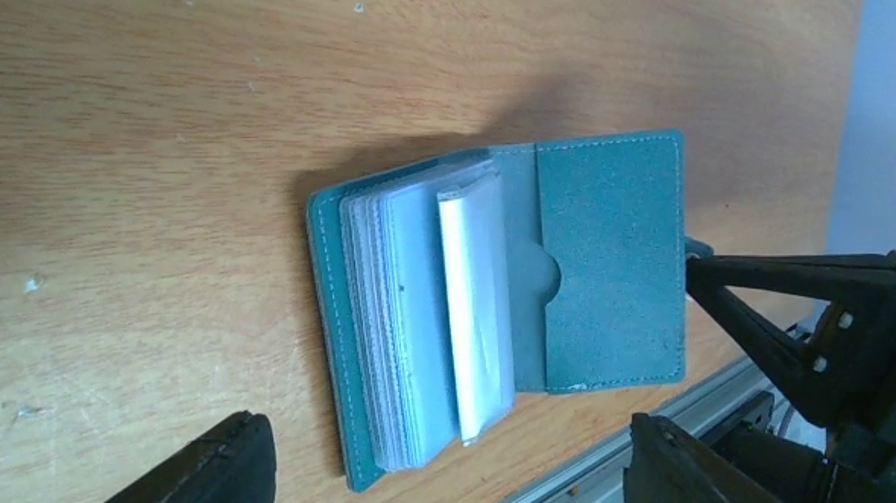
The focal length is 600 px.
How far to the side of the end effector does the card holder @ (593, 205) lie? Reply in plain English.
For the fingers to line up with the card holder @ (593, 205), the hand should shift 1.9 in to the right.
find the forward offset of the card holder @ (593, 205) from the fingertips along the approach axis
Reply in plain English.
Ignoring sideways offset, the card holder @ (593, 205) is ahead of the fingertips along the gripper's pointing direction by 4.5 in.
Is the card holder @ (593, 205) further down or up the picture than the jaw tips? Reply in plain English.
The card holder @ (593, 205) is further up in the picture.
